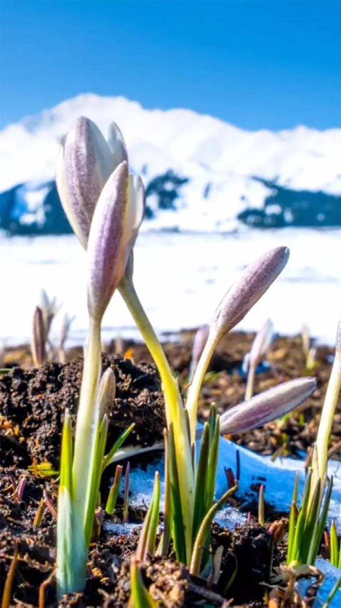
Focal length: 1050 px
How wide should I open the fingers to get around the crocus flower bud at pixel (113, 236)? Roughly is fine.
About 1 centimeter.
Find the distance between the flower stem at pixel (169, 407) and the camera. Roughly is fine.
That's 25 centimeters.
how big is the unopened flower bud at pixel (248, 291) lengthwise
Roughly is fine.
Probably 3 centimeters.
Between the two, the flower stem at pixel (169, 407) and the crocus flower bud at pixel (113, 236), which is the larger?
The flower stem wins.
